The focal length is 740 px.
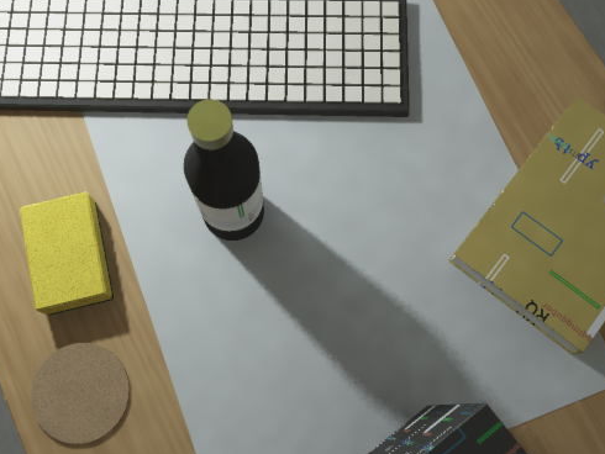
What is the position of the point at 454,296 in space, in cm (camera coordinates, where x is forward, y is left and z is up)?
(69.7, -14.2, -6.5)

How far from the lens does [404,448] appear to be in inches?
21.33

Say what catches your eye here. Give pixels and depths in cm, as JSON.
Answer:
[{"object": "coaster", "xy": [80, 392], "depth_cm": 66.5}, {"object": "book", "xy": [571, 227], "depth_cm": 68.6}, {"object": "keyboard", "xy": [195, 53], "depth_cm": 73.4}, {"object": "bottle", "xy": [222, 173], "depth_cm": 54.3}]

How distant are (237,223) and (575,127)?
335mm

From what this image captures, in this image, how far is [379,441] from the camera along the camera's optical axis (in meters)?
0.665

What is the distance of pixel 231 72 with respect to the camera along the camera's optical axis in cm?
73.0

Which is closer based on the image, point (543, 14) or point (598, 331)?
point (598, 331)

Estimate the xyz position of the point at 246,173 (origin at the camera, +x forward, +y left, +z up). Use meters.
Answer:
(0.561, 0.043, 0.041)

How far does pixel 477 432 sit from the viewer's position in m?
0.472

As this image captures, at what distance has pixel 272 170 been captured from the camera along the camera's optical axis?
28.48 inches

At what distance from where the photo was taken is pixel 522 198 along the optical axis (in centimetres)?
69.2

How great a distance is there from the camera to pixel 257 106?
725 mm

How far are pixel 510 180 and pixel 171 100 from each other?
0.342 m

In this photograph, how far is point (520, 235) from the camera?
684 mm

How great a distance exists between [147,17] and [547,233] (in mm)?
444

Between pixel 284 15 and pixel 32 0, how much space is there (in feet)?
0.862

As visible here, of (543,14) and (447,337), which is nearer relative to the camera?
(447,337)
